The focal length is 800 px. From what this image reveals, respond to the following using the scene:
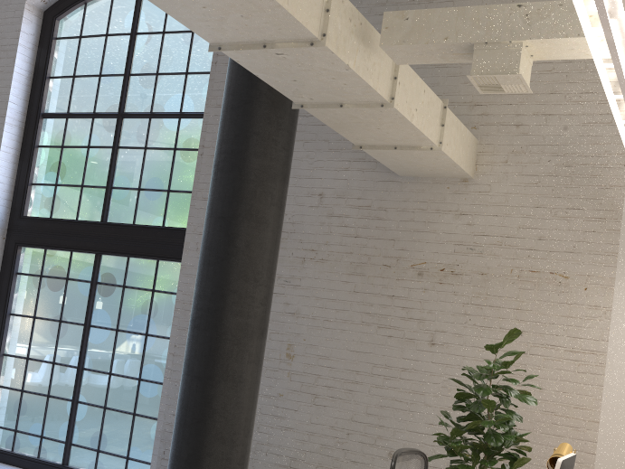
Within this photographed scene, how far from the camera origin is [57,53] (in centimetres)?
868

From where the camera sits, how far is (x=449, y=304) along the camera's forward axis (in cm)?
594

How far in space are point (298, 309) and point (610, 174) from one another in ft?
8.49

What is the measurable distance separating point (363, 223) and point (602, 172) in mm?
1829

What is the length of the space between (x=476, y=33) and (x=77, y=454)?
5.81 meters

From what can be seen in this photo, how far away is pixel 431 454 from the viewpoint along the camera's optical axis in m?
5.79

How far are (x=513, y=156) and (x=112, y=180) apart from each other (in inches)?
159

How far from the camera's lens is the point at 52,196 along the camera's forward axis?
27.4 ft

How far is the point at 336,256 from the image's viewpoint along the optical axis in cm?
643

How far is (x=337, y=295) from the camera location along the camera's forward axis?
20.9ft

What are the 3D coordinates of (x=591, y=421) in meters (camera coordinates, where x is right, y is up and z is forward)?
(1.89, -1.27, 5.35)

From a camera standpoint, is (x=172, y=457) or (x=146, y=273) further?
(x=146, y=273)

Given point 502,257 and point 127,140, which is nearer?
point 502,257

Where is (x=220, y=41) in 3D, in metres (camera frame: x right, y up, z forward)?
(-0.44, 0.92, 3.91)

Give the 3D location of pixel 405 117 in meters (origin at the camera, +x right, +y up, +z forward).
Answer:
(0.54, 0.68, 4.72)

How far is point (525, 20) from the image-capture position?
363 centimetres

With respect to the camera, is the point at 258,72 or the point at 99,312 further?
the point at 99,312

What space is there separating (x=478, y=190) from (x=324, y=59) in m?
2.43

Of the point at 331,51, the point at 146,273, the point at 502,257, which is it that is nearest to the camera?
the point at 331,51

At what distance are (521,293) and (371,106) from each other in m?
2.01

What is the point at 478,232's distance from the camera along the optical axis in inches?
234

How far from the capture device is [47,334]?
8.07 meters

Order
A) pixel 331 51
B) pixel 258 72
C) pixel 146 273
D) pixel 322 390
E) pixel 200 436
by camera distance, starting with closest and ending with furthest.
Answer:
1. pixel 331 51
2. pixel 258 72
3. pixel 200 436
4. pixel 322 390
5. pixel 146 273
